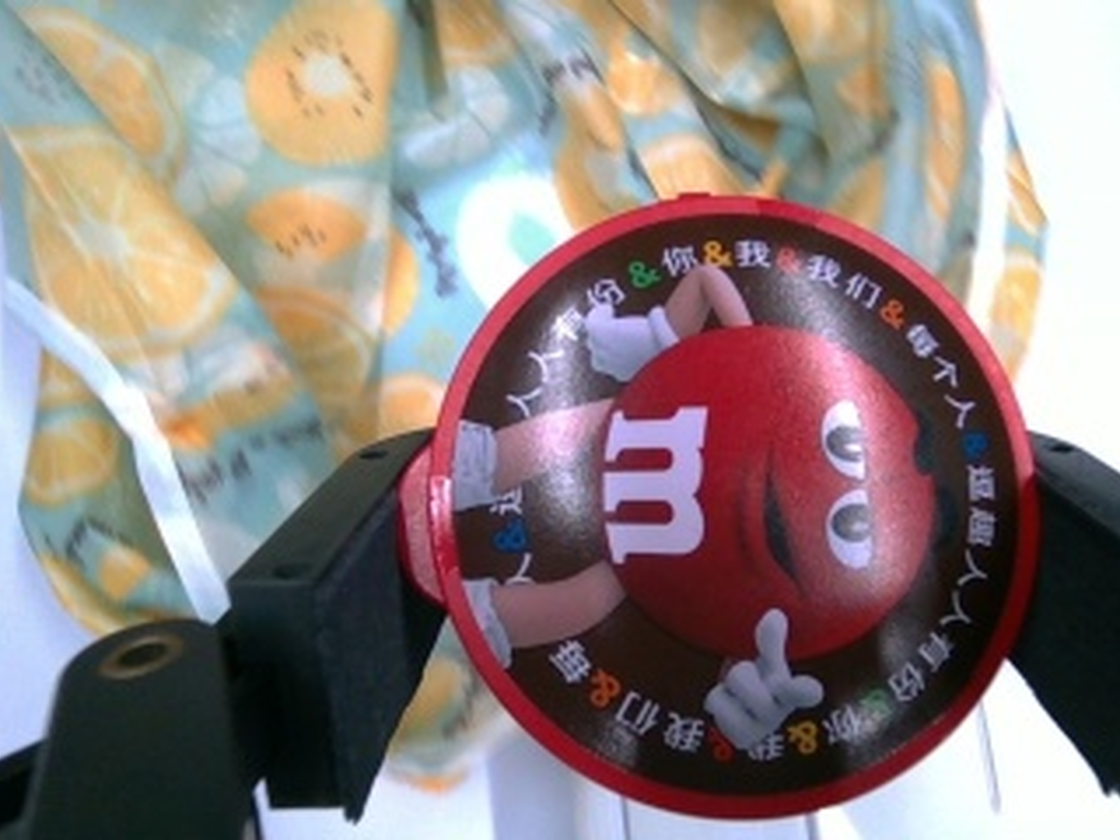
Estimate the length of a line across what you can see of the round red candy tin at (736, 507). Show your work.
Physical size ~ 6.4 cm
Edge pixels: (432, 507), (1034, 507)
Size in the image = 1034 - 432 = 602 px
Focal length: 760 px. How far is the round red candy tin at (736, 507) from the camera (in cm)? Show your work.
Distance from the camera = focal length * physical size / size in the image = 760 * 6.4 / 602 = 8.1 cm
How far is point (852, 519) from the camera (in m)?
0.080
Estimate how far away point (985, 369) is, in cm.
8.2
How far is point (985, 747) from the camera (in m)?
0.241
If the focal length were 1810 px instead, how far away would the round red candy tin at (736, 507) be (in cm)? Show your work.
Distance from the camera = focal length * physical size / size in the image = 1810 * 6.4 / 602 = 19.2 cm
